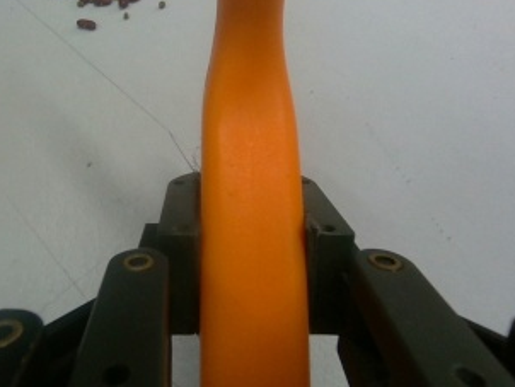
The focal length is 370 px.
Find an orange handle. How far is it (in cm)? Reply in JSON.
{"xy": [254, 323], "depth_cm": 7.3}
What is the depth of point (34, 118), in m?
0.23
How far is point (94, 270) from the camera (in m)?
0.18
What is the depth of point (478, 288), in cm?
17.2
